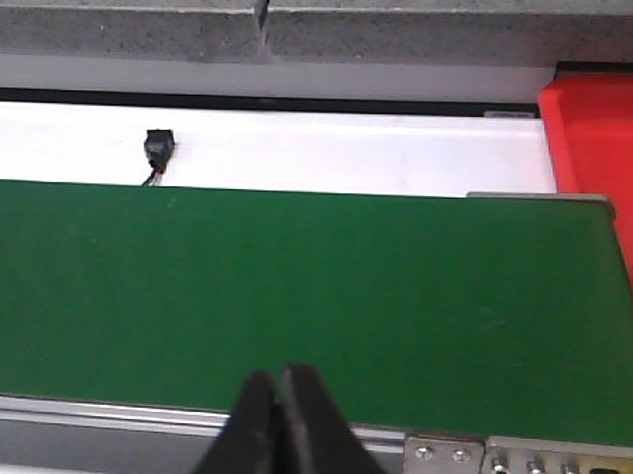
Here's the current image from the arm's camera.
Seen from the camera, the surface at <557, 470> lies at a depth of 12 in.
The distance from the camera to the surface at <227, 333> is 13 in.
The z-distance from the camera to the surface at <516, 353> is 13 in.
The estimated depth of the surface at <491, 466> from the camera is 12 in.
